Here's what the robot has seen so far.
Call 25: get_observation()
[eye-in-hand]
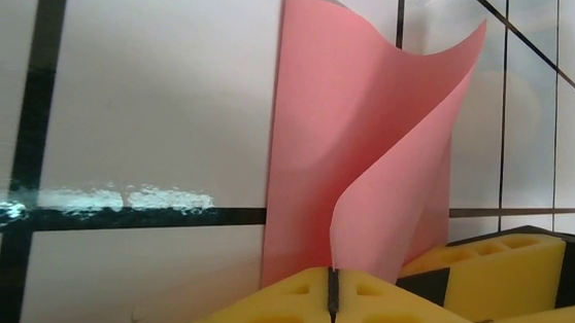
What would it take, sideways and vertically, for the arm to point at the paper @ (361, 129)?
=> 0.008 m to the right, then 0.022 m up
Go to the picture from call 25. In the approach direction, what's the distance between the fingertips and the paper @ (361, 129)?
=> about 0.040 m
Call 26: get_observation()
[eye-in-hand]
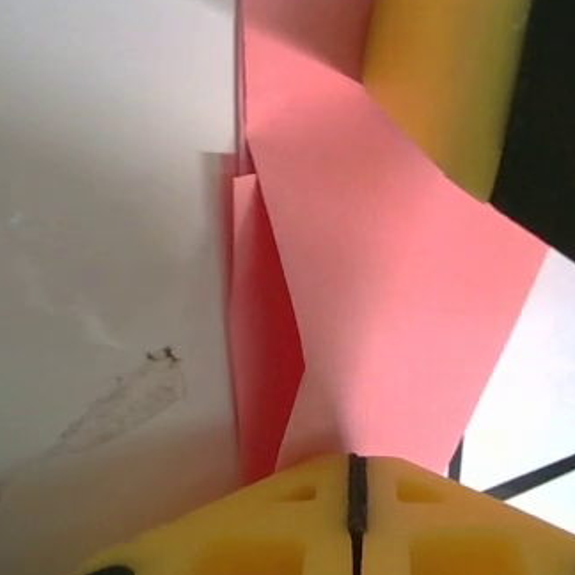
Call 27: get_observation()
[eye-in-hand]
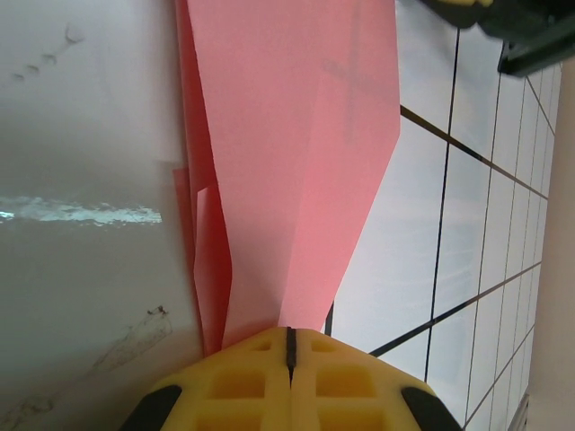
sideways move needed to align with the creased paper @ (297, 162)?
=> 0.002 m to the right
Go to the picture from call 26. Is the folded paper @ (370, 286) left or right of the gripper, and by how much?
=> 0.002 m to the right
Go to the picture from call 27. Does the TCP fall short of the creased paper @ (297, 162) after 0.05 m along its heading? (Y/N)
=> N
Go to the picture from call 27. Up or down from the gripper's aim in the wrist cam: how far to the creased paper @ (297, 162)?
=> 0.042 m up
